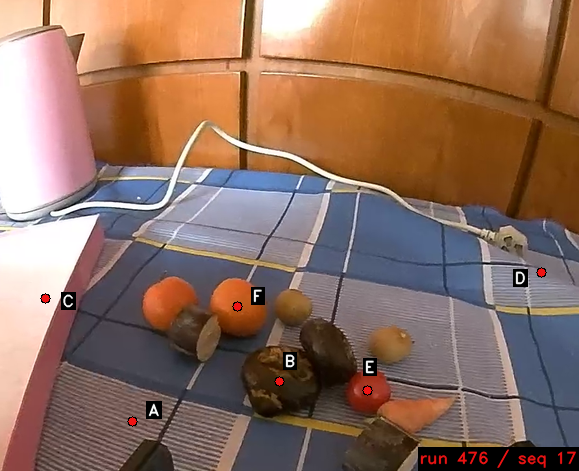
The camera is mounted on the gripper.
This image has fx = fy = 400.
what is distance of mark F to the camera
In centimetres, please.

25.6

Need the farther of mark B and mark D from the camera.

mark D

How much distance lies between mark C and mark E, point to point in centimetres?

27.1

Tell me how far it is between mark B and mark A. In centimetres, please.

9.2

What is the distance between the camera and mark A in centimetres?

20.1

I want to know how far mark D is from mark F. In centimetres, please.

27.6

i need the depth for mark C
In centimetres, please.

29.4

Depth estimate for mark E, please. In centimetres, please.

21.0

